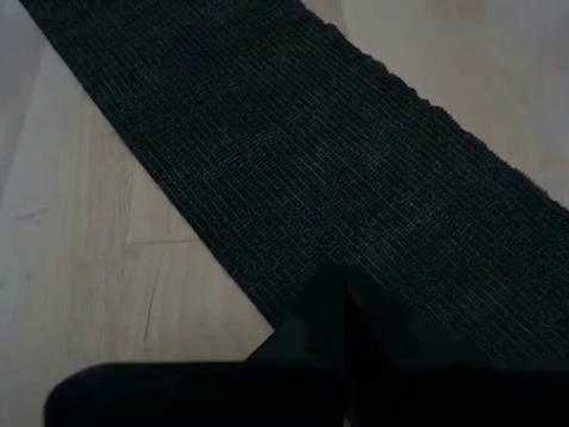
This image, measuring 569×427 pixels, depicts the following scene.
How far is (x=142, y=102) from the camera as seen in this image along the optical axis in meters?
0.152

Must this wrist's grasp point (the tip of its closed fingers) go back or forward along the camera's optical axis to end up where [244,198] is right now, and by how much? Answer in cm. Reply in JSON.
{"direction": "forward", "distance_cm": 2.3}

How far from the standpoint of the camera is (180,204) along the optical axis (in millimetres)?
131

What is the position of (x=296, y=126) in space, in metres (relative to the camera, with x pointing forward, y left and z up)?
(0.144, -0.005, 0.033)

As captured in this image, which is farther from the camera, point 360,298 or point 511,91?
point 511,91

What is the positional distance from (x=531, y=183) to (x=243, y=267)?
10.4 centimetres

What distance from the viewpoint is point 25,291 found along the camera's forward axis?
0.120 meters

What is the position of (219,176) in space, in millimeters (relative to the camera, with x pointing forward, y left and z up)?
(135, 22, 13)

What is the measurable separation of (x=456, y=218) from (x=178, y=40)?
5.30 inches

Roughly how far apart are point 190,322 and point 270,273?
0.090 ft

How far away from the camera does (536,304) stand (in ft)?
0.364

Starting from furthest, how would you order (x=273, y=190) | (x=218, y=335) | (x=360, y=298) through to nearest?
(x=273, y=190)
(x=218, y=335)
(x=360, y=298)

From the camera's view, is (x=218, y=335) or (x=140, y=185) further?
(x=140, y=185)

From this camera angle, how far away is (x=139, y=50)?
6.50 inches

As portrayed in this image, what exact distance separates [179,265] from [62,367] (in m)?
0.041

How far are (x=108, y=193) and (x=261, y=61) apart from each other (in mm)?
80

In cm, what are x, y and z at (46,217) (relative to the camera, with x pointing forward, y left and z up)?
(13.1, 7.9, -0.1)

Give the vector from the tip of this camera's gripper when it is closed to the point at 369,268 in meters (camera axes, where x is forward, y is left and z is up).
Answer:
(0.010, -0.010, 0.003)

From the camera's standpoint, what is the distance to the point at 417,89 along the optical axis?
0.503 feet

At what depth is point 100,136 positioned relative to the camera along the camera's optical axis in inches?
5.78

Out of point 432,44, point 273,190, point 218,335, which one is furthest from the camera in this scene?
point 432,44

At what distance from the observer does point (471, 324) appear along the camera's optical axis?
109 mm

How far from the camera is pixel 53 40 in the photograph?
171mm

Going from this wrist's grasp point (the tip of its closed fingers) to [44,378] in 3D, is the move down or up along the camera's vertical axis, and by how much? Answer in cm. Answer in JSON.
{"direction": "down", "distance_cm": 2.5}

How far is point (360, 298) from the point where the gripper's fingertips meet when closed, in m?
0.027

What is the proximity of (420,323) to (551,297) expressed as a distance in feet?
0.233

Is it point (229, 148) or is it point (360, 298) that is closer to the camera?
point (360, 298)
